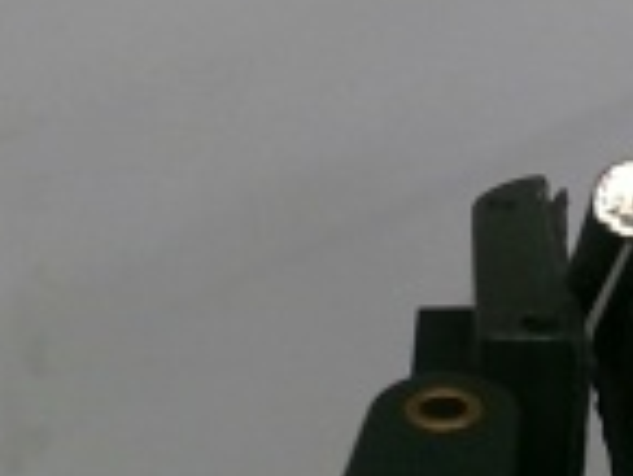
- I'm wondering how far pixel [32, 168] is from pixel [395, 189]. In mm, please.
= 100
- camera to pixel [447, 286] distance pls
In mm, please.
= 235
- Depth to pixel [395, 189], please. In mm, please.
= 251
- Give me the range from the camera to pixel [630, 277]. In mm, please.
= 86
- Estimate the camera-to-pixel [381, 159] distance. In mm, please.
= 256
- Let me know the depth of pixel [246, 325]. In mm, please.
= 241
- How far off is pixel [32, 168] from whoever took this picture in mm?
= 273
